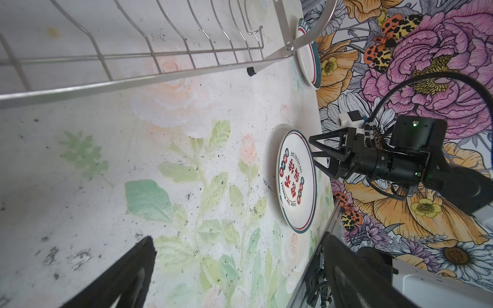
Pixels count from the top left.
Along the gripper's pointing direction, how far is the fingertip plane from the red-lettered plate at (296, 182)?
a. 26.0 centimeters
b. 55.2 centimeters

a.

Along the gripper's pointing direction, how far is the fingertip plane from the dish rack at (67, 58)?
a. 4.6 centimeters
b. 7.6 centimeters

b.

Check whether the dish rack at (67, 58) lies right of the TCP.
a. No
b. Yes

a.

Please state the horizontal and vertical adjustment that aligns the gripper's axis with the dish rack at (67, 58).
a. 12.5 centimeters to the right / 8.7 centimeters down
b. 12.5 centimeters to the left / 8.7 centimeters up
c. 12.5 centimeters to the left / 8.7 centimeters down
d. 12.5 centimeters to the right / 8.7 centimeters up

b.

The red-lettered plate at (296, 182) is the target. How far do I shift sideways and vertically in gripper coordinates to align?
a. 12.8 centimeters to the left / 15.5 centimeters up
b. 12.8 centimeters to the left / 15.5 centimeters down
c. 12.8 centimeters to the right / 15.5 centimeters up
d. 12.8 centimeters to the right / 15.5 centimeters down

d.

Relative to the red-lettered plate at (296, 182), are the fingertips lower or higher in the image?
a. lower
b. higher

a.

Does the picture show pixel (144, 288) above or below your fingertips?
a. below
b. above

a.

